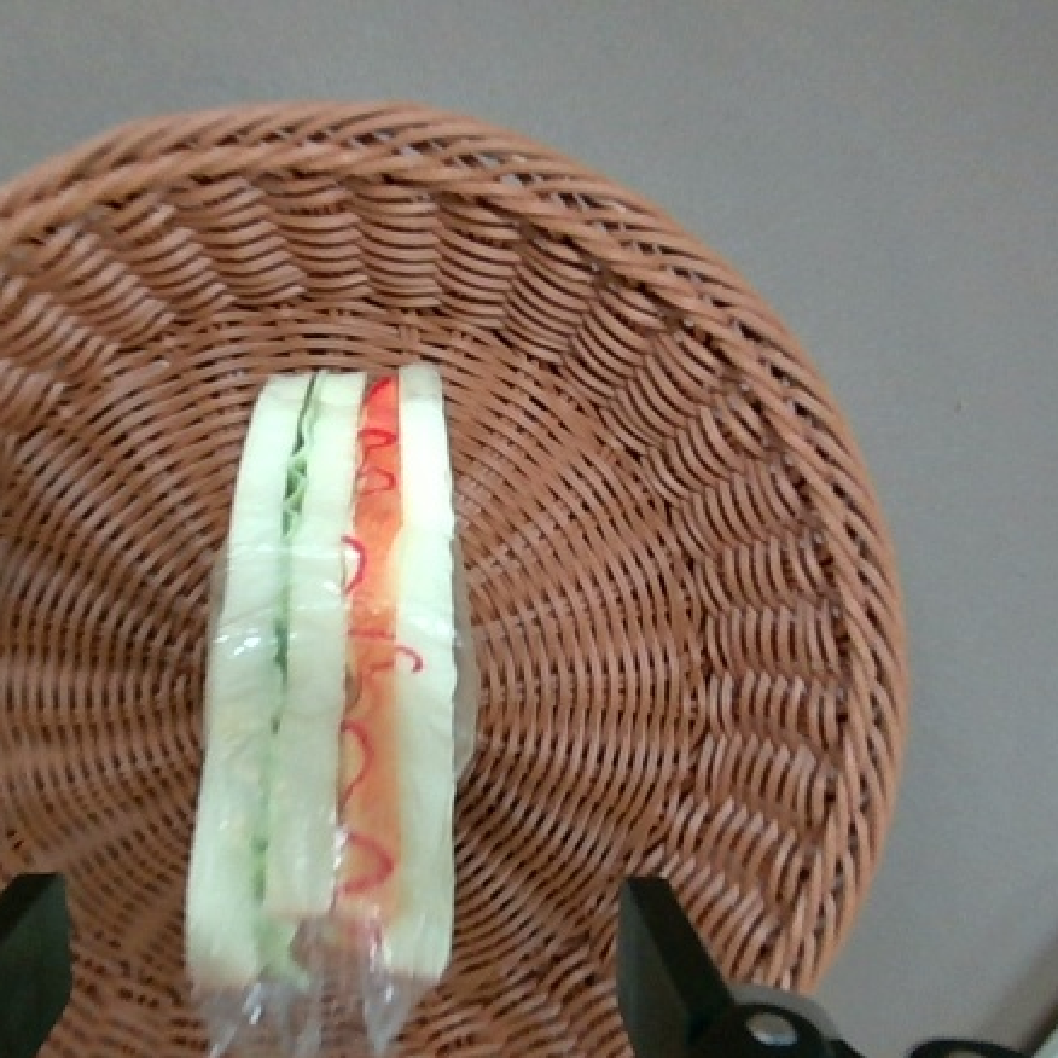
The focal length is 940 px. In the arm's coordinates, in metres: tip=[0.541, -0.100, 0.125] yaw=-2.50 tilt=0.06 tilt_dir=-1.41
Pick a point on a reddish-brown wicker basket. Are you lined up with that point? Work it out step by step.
Reddish-brown wicker basket: pixel (658, 481)
Going straight down, the gripper lands at: (350, 890)
Gap right in the image ≈ 0.085 m
Gap up in the image ≈ 0.070 m
Image right, in the arm's axes = (cos(yaw), sin(yaw)) = (cos(-2.50), sin(-2.50)) = (-0.801, -0.598)
Image up, in the arm's axes = (-sin(yaw), cos(yaw)) = (0.598, -0.801)
Move = gap right × image right + gap up × image up = 0.085 × (-0.801, -0.598) + 0.070 × (0.598, -0.801) = (-0.026, -0.107) m
Target = tip + move = (0.541, -0.100) + (-0.026, -0.107) = (0.515, -0.207) m
Distance to move = √((-0.026)² + (-0.107)²) = 0.110 m
Lined up (within 0.02 m)? 0.110 ≥ 0.02, so no
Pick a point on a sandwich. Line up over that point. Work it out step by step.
Sandwich: pixel (327, 704)
Going straight down, the gripper lands at: (350, 890)
Gap right in the image ≈ -0.005 m
Gap up in the image ≈ 0.028 m
Image right, in the arm's axes = (cos(yaw), sin(yaw)) = (cos(-2.50), sin(-2.50)) = (-0.801, -0.598)
Image up, in the arm's axes = (-sin(yaw), cos(yaw)) = (0.598, -0.801)
Move = gap right × image right + gap up × image up = -0.005 × (-0.801, -0.598) + 0.028 × (0.598, -0.801) = (0.021, -0.019) m
Target = tip + move = (0.541, -0.100) + (0.021, -0.019) = (0.562, -0.119) m
Distance to move = √(0.021² + (-0.019)²) = 0.028 m
Lined up already (within 0.02 m)? 0.028 ≥ 0.02, so no
